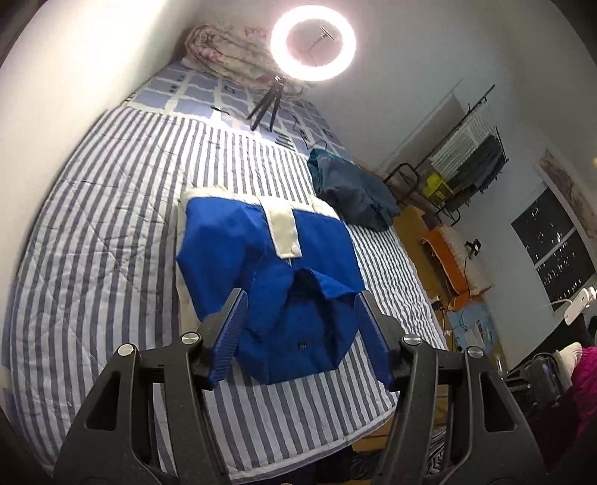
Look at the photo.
Q: What's the range from the camera to point x=309, y=96?
A: 1.6m.
Q: Tell me the distance between the camera and point x=223, y=166.
A: 0.5m.
Q: Point x=381, y=156 — depth?
A: 2.3m.
Q: What distance separates point x=155, y=168 from the camera?
A: 0.4m.
Q: how far away is point x=485, y=190 from the camera in this shot
A: 2.5m.
Q: Which is farther from the spot the photo was taken from, point x=337, y=116 or point x=330, y=168?
A: Point x=337, y=116.
Q: how far is it point x=485, y=190 to point x=309, y=96
A: 2.8m.
